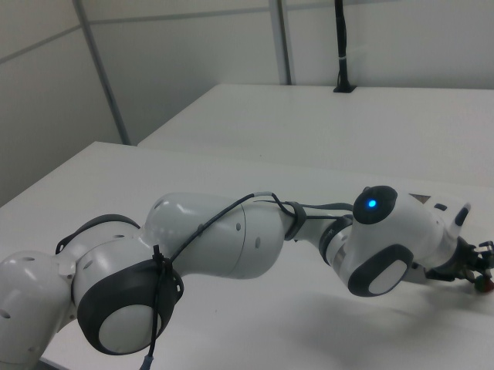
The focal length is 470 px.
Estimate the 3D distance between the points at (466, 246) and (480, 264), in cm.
8.8
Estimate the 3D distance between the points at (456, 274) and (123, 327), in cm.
62.5
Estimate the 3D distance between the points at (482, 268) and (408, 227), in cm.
25.9
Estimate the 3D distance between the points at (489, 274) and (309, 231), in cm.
37.1
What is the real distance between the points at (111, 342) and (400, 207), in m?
0.43
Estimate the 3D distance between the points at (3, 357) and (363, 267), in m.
0.49
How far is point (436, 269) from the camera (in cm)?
80.7
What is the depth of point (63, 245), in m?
0.63
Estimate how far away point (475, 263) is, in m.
0.85
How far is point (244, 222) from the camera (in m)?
0.60
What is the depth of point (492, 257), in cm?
81.2
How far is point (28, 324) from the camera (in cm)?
52.7
